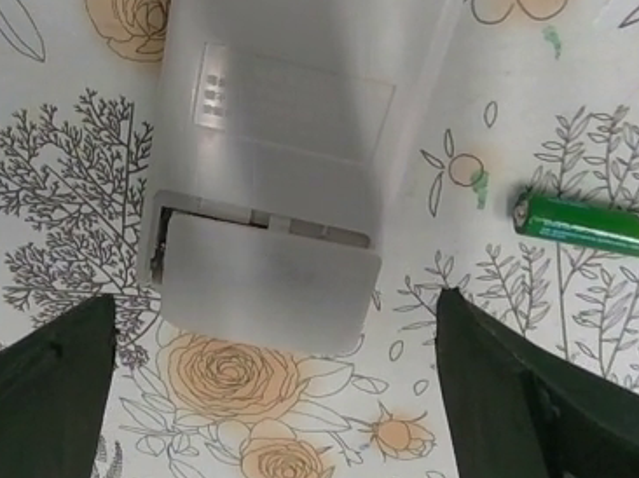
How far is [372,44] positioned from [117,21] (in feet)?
0.185

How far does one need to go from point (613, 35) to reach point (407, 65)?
0.153ft

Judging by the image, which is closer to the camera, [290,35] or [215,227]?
[290,35]

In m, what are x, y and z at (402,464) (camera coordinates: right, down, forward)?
(0.026, 0.070, 0.217)

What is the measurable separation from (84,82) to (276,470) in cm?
13.4

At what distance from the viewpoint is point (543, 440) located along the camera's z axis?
9.1 centimetres

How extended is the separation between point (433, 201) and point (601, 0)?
0.056 meters

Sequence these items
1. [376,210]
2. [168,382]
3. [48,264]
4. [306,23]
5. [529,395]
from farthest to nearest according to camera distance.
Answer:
[168,382] > [48,264] > [376,210] > [306,23] > [529,395]

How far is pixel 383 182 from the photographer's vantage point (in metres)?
0.148

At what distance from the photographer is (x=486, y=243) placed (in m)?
0.173

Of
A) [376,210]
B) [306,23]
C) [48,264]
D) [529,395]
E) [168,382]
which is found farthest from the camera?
[168,382]

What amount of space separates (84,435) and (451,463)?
0.420 ft

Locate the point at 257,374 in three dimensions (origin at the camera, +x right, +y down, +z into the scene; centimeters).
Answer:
(-1.8, 3.9, 19.8)

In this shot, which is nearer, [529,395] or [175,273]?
[529,395]

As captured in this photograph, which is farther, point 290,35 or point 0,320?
point 0,320

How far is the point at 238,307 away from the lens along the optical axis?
0.164 m

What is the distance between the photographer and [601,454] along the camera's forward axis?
0.076 metres

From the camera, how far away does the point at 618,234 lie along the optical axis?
0.161m

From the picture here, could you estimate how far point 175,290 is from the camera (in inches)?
6.33

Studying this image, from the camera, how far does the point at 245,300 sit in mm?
162

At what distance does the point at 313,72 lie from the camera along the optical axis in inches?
5.27

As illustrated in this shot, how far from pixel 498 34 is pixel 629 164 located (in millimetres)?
45

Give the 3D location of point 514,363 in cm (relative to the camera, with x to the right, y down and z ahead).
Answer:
(2.9, 1.9, 10.4)
